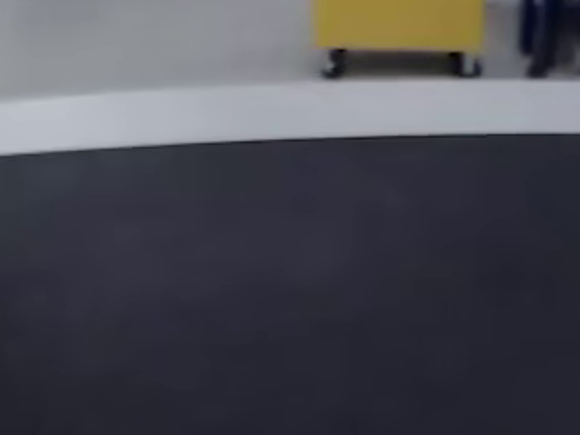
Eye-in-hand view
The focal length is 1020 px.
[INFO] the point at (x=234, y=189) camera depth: 78cm.
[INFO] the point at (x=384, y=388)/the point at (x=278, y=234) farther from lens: The point at (x=278, y=234).
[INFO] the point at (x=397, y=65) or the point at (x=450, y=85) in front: The point at (x=450, y=85).
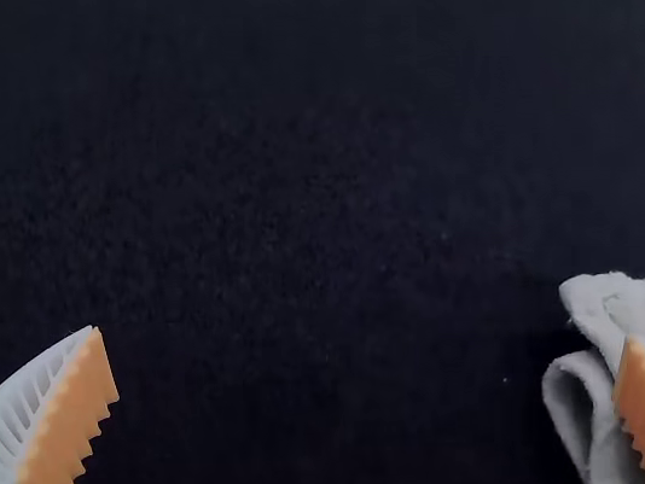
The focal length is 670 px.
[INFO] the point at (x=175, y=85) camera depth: 23cm.
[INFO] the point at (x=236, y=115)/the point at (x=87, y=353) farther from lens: The point at (x=236, y=115).
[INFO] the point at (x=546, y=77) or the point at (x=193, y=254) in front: The point at (x=193, y=254).
